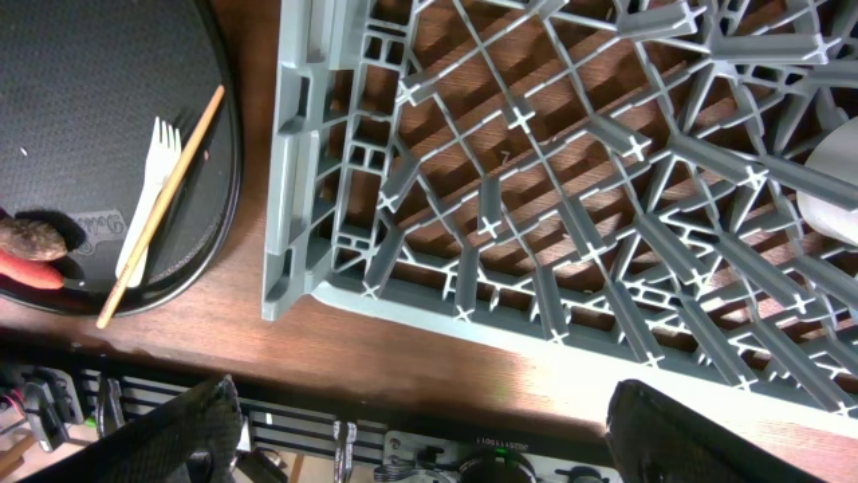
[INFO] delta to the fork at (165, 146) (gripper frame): 19.5 cm left, then 0.1 cm up, then 24.9 cm forward.
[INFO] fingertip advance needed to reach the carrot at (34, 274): 24.6 cm.
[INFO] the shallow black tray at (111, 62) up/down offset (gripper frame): 5.9 cm up.
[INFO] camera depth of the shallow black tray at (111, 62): 30.4 cm.
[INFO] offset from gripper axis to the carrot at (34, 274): 33.3 cm left, then 10.6 cm down.
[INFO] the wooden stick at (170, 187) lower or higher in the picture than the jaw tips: Higher.
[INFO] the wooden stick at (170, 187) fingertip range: 30.5 cm.
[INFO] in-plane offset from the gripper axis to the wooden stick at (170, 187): 19.1 cm left, then 2.6 cm down.
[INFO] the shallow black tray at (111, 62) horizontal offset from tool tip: 22.3 cm left.
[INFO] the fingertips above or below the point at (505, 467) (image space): Above.
